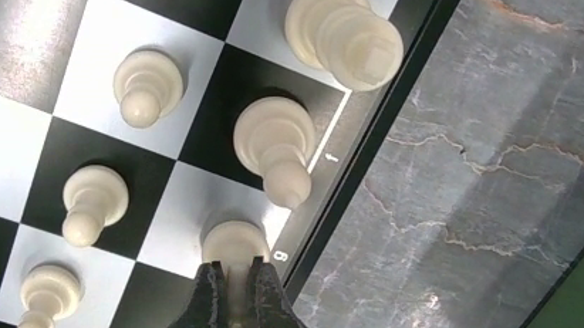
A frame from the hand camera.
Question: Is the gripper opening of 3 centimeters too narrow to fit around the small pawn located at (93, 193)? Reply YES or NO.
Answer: NO

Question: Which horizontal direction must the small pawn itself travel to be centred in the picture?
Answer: right

